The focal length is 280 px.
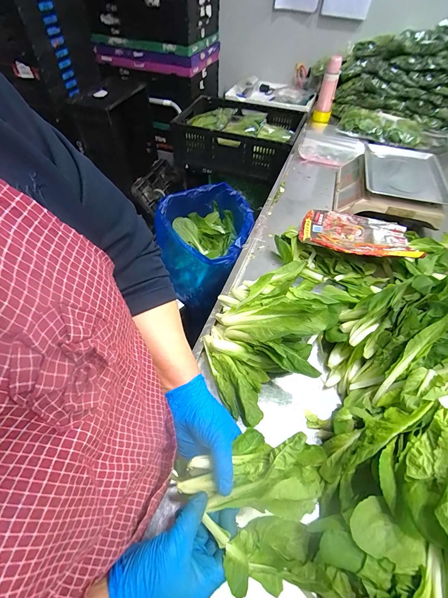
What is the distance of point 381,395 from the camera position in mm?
471

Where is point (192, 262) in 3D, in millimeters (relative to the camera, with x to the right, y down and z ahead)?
(-101, -118, 909)

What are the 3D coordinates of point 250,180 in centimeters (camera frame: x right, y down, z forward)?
(13.6, -59.5, 142.3)

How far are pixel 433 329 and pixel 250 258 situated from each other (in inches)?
18.82

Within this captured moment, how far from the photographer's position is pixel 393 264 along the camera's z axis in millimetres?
805

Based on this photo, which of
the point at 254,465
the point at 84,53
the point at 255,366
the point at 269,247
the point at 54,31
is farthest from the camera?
the point at 84,53

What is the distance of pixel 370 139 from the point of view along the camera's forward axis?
4.225 feet

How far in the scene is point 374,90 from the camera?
134.9 cm

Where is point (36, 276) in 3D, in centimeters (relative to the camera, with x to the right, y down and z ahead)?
(-11.1, -1.3, 16.7)

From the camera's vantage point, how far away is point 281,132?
4.742ft

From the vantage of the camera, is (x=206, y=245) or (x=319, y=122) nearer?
(x=206, y=245)

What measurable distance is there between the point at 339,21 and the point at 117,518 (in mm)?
1900

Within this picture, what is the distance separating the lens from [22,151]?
176 mm

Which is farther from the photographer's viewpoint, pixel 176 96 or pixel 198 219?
pixel 176 96

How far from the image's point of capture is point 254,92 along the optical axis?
1598 mm

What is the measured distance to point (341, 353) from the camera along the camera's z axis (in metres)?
0.600

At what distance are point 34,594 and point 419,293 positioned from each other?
1.972 feet

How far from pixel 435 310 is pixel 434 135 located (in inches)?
56.92

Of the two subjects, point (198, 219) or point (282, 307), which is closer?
point (282, 307)

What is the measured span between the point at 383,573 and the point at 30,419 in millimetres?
422

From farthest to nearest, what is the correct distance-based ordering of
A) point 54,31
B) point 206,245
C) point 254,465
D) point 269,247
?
point 54,31, point 206,245, point 269,247, point 254,465

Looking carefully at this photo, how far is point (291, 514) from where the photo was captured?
0.986 ft

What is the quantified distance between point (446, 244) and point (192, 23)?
1468 millimetres
